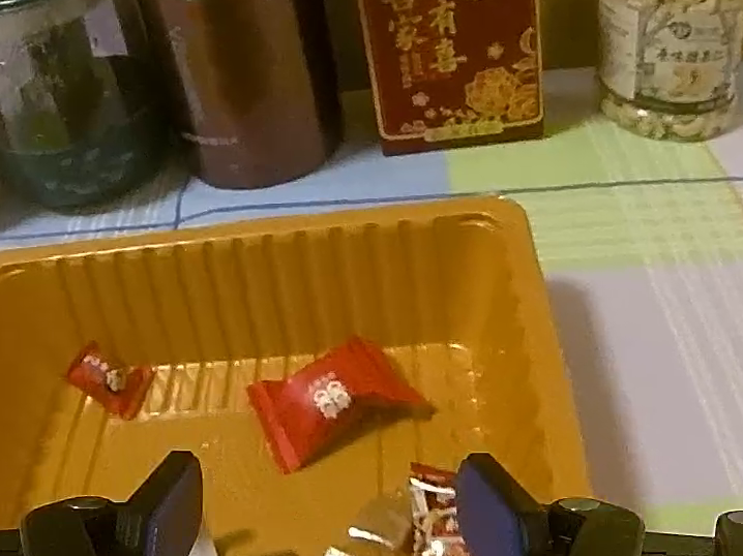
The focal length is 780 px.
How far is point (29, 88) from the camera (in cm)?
42.7
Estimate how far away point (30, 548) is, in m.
0.08
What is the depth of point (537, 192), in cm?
44.0
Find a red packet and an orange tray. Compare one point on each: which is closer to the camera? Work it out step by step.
Red packet: pixel (317, 406), depth ≈ 32.0 cm
Orange tray: pixel (218, 308), depth ≈ 36.5 cm
Depths: 32.0 < 36.5
Closer: red packet
